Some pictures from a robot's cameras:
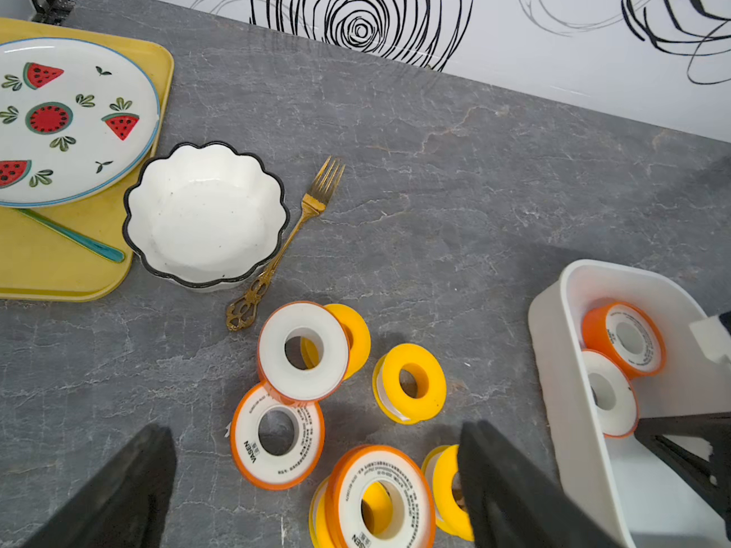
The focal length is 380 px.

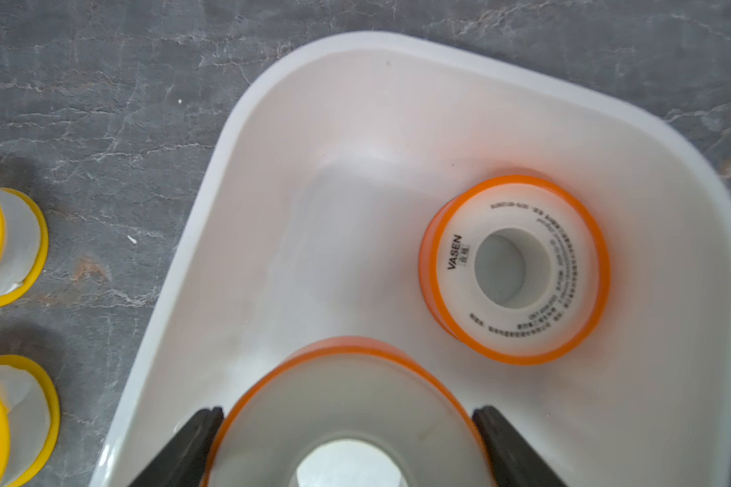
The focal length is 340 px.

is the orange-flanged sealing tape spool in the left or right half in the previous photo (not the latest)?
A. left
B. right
B
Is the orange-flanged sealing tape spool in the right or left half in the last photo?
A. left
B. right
B
